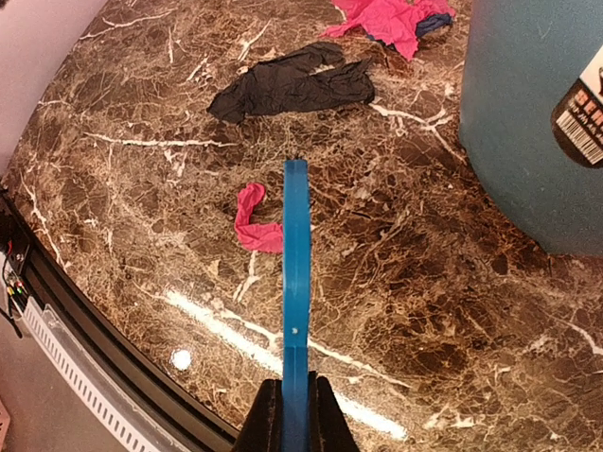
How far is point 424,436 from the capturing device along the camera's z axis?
0.713ft

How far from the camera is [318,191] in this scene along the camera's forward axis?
286 millimetres

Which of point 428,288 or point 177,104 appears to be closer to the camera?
point 428,288

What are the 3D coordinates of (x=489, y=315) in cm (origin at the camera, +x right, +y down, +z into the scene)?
(15.3, 7.2, 22.6)

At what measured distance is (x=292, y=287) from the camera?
0.290 ft

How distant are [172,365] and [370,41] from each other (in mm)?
395

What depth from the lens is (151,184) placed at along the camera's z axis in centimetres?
33.8

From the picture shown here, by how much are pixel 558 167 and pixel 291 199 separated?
0.12 metres

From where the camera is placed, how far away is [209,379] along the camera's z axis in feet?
0.90

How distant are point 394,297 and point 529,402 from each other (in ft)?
0.52

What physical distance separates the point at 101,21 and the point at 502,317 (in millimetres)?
797

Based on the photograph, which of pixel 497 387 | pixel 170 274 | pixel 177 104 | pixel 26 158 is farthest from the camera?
pixel 26 158

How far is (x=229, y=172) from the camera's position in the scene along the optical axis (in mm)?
313

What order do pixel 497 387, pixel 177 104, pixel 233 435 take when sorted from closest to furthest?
1. pixel 497 387
2. pixel 233 435
3. pixel 177 104

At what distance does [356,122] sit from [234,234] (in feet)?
0.51

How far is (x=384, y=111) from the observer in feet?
0.94

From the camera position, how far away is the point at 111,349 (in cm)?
30.9

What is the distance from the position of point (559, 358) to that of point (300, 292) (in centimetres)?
26.4

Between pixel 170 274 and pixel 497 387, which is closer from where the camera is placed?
pixel 497 387

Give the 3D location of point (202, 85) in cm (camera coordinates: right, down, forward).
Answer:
(-11.8, -16.8, 35.2)

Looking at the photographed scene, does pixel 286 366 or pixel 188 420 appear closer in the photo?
pixel 286 366

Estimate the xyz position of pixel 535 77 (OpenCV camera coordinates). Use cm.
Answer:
(9.2, -5.8, 9.5)

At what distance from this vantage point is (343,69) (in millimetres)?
301
